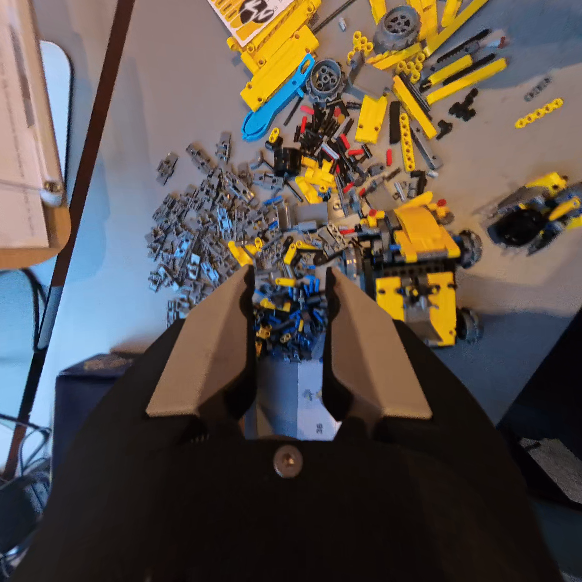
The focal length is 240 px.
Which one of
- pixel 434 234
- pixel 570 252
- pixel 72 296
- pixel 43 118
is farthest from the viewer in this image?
pixel 72 296

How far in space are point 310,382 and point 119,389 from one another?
0.887 feet

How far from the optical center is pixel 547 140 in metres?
0.24

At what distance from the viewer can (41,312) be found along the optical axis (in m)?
0.35

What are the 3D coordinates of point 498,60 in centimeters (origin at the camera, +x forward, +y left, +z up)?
(23.0, -19.5, 21.7)

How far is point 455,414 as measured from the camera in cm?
6.2

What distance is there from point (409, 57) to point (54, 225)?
39.7cm

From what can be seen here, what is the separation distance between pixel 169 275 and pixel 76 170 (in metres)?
0.18

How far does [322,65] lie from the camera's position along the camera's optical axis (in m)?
0.25

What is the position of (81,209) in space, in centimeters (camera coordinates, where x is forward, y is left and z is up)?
(32.0, 27.4, 10.7)

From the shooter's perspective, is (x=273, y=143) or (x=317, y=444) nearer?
(x=317, y=444)

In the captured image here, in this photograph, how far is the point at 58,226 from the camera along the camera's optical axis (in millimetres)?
256

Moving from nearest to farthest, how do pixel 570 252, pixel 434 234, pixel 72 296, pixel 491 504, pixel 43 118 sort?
1. pixel 491 504
2. pixel 434 234
3. pixel 43 118
4. pixel 570 252
5. pixel 72 296

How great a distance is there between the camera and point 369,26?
24.6 cm

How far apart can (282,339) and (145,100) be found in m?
0.33

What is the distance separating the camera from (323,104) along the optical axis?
10.22 inches

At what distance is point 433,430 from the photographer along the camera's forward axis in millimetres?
59

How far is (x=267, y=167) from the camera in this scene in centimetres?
28.1

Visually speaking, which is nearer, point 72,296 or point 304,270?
point 304,270

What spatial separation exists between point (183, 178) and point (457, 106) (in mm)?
303

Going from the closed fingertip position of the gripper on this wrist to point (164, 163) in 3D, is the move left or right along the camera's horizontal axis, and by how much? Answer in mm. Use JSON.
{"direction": "left", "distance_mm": 149}

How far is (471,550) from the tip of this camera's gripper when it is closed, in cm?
13.0

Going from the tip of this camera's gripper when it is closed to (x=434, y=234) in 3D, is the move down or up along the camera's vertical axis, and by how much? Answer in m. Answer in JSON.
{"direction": "up", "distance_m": 0.032}

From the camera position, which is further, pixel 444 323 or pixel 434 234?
pixel 444 323

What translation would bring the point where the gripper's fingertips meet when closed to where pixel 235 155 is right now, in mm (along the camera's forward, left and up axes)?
(131, 64, 143)

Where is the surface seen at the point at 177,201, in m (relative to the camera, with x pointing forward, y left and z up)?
(0.299, 0.139, 0.110)

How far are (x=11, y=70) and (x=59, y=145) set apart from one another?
0.315 feet
